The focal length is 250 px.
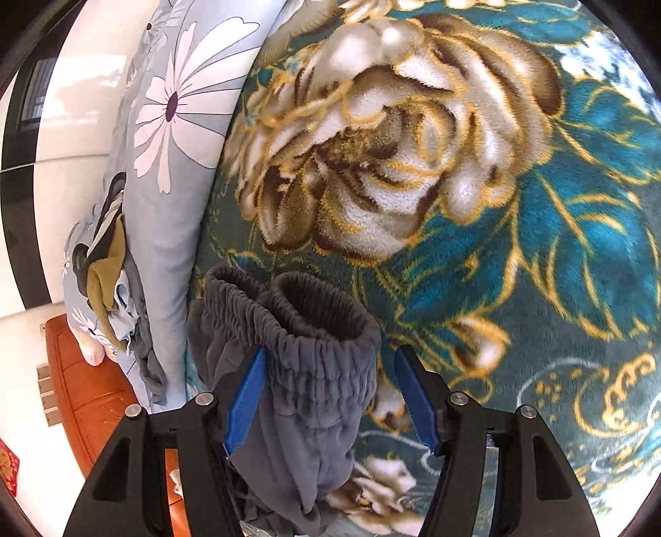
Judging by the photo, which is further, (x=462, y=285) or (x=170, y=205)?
(x=170, y=205)

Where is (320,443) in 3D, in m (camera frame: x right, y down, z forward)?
(-0.005, 0.088, 0.119)

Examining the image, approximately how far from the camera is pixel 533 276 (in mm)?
82

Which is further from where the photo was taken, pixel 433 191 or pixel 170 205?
pixel 170 205

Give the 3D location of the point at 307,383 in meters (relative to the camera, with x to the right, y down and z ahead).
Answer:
(-0.010, 0.047, 0.111)

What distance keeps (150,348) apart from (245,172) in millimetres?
394

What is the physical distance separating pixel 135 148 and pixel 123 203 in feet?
0.680

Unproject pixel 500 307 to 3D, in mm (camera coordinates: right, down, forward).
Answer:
(76, 11, 94)

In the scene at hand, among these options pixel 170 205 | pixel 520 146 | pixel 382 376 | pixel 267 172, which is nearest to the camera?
pixel 520 146

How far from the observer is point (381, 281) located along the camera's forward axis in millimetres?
130

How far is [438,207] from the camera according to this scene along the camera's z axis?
0.104m

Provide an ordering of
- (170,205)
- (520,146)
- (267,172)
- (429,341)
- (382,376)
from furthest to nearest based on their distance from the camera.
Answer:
(170,205) > (267,172) > (382,376) > (429,341) > (520,146)

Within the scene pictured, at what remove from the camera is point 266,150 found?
0.164 meters

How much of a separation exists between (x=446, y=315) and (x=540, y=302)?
4.7cm

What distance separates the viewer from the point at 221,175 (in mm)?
203

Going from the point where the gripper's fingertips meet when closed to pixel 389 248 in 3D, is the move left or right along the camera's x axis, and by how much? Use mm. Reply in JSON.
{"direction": "right", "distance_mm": 29}

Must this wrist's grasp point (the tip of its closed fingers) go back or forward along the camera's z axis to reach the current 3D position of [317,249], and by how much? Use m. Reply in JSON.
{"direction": "forward", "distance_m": 0.023}

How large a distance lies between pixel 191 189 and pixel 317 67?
0.153 meters

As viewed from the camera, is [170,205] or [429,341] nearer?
[429,341]

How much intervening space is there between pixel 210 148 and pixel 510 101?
0.729 feet

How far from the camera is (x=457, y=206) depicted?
3.88 inches

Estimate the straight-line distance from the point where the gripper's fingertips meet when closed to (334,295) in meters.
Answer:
0.031

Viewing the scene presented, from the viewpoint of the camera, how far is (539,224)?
0.251 feet

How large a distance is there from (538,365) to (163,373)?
0.505 meters

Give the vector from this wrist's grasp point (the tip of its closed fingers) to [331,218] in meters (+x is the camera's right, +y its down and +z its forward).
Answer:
(0.000, -0.073, 0.012)

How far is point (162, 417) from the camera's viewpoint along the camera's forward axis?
0.064 m

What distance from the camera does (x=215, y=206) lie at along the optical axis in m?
0.217
